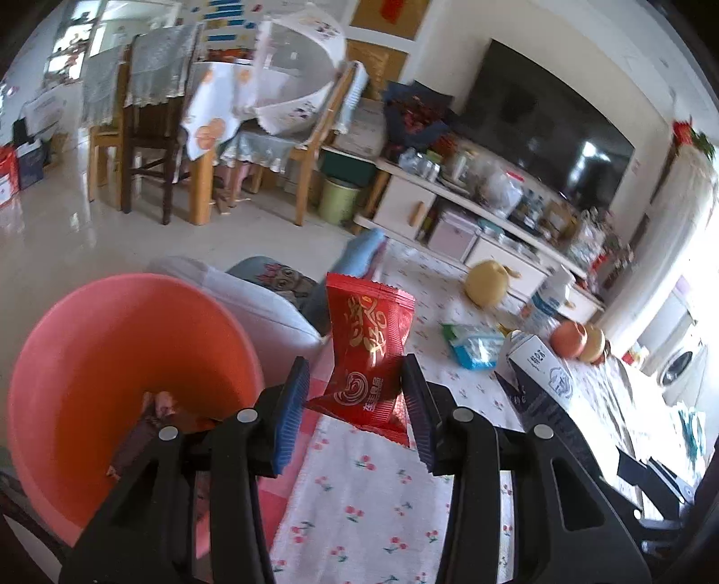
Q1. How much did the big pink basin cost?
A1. I can't tell what the basin cost from a photo.

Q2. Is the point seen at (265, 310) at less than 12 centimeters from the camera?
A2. Nope

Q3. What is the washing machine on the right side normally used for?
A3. It is normally used for washing clothes and other laundry.

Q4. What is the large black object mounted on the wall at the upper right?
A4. It is a flat-screen television.

